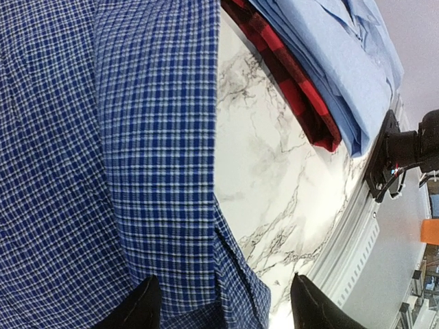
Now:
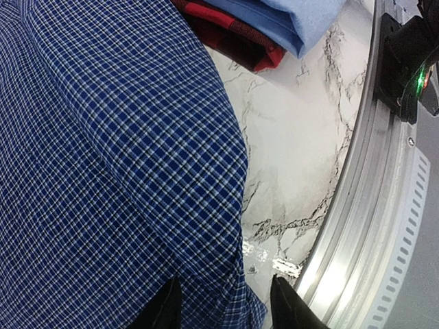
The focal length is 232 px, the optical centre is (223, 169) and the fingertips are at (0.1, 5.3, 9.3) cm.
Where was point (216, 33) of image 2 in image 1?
[302, 105]
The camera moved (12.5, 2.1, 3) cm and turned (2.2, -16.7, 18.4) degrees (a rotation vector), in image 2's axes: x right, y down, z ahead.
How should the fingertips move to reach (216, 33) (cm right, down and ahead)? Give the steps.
Match in image 1: (302, 105)
Lens distortion: large, but it mostly cancels out here
Corrected for the turn = (302, 105) rotated by (-2.2, 16.7, -18.4) degrees = (357, 70)
Disparity in x = 357 - 216 = 141 px
Pixels from centre = 357 - 223 = 134 px
Depth = (focal length × move right - pixels from centre × move ahead) / disparity = (232 × 12.5 - 134 × 3) / 141 = (2900 - 402) / 141 = 2498 / 141 = 17.7 cm
Right of the camera ≈ -0.6 cm
Down from the camera ≈ -11.8 cm
From the fingertips = (right, down, depth) - fingertips = (-0.6, -11.8, 17.7) - (0.1, 5.3, 9.3) = (-0.7, -17.1, 8.4) cm
If I closed now, would that point be between the fingertips? no
